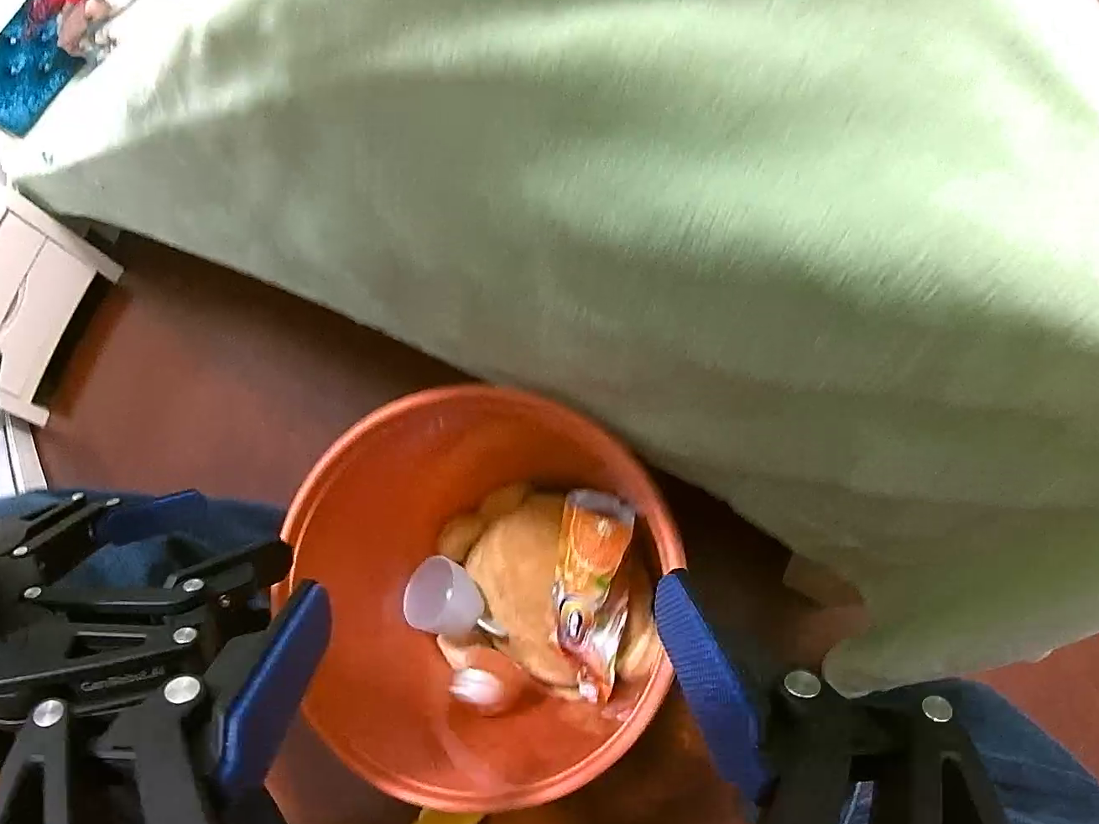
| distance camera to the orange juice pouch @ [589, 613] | 31.1cm |
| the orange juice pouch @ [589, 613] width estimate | 4.8cm |
